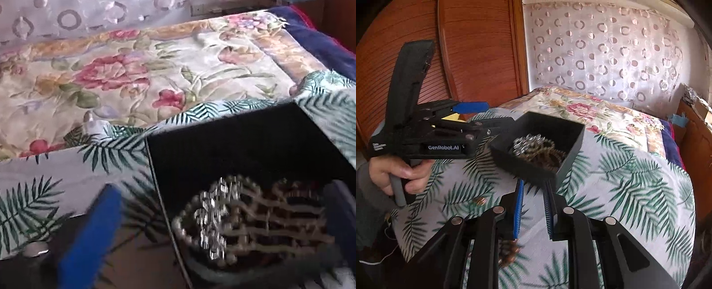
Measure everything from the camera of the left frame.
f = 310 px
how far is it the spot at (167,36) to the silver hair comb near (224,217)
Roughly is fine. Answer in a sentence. I'd say 1140 mm.
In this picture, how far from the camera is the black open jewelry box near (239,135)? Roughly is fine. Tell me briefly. Approximately 240 mm.
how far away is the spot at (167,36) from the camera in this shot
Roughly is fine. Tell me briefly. Around 1230 mm.
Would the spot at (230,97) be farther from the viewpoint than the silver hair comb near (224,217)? Yep.
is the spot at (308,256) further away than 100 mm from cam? Yep.
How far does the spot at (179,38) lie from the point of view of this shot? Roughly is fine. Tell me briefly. Somewhere near 1201 mm.
